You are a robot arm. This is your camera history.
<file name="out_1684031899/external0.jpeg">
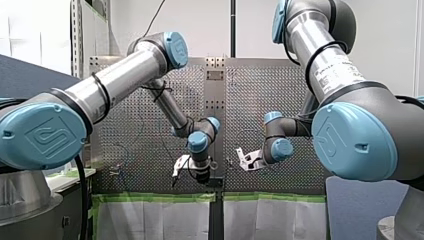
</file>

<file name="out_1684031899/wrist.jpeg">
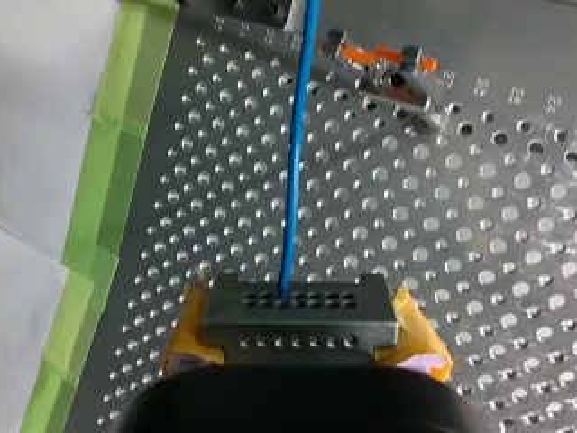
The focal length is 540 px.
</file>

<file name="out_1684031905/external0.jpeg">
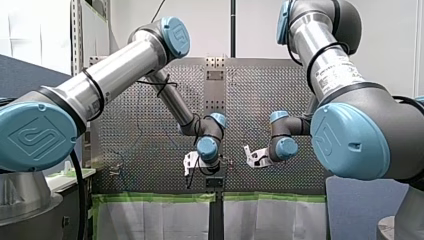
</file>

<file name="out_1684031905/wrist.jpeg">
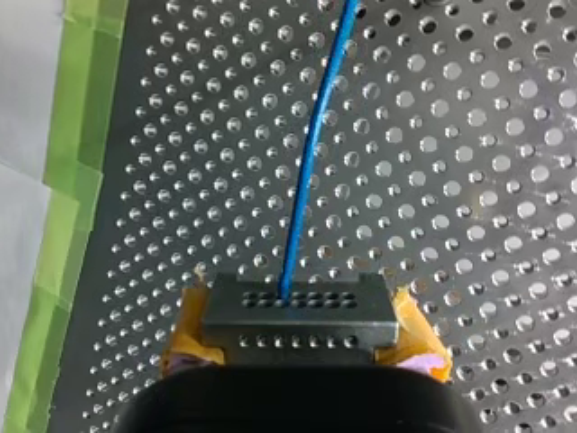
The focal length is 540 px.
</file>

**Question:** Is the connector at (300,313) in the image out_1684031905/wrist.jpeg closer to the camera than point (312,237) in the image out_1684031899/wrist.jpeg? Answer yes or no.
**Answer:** Yes

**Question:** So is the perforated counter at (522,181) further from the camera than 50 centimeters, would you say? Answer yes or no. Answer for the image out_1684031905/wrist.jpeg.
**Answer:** No

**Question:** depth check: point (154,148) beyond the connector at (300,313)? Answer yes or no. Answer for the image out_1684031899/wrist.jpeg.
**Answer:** Yes

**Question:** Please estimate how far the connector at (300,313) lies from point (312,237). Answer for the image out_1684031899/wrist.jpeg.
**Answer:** About 23.7 centimeters

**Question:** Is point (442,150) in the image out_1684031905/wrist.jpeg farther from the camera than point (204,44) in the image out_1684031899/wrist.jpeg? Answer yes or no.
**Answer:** No

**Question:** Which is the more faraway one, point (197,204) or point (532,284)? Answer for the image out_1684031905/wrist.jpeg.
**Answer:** Point (197,204)

